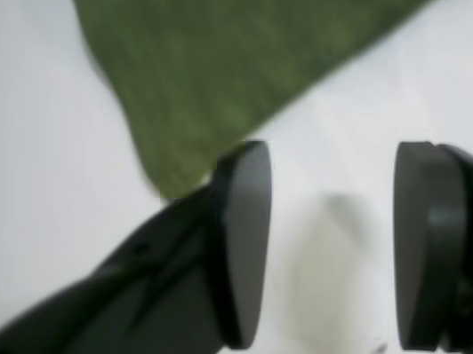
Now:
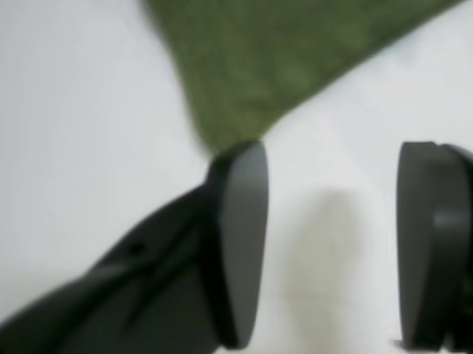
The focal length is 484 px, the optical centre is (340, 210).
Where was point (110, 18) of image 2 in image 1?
[60, 65]
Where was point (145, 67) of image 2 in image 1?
[94, 112]
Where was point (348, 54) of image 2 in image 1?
[279, 94]
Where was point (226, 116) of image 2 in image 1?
[170, 157]
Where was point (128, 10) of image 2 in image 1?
[76, 57]
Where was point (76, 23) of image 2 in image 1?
[28, 71]
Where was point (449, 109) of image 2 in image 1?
[374, 142]
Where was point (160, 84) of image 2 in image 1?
[109, 127]
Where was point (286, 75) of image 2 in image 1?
[223, 116]
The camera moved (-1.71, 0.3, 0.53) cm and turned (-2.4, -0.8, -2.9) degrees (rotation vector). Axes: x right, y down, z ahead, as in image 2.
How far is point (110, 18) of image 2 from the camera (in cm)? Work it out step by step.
Match in image 1: (60, 65)
Lens distortion: small
Corrected for the turn = (60, 65) rotated by (2.4, 0.8, 2.9) degrees = (73, 30)
Disparity in x = 73 - 110 = -37 px
Pixels from centre = 73 - 340 = -267 px
Depth = (focal length * move right - pixels from centre * move ahead) / disparity = (484 * (-1.71) - (-267) * 0.53) / (-37) = (-827.64 - (-141.51)) / (-37) = -686.13 / (-37) = 18.5 cm
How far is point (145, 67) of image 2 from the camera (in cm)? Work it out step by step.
Match in image 1: (94, 112)
Lens distortion: small
Corrected for the turn = (94, 112) rotated by (2.4, 0.8, 2.9) degrees = (106, 79)
Disparity in x = 106 - 145 = -39 px
Pixels from centre = 106 - 340 = -234 px
Depth = (focal length * move right - pixels from centre * move ahead) / disparity = (484 * (-1.71) - (-234) * 0.53) / (-39) = (-827.64 - (-124.02)) / (-39) = -703.62 / (-39) = 18.0 cm
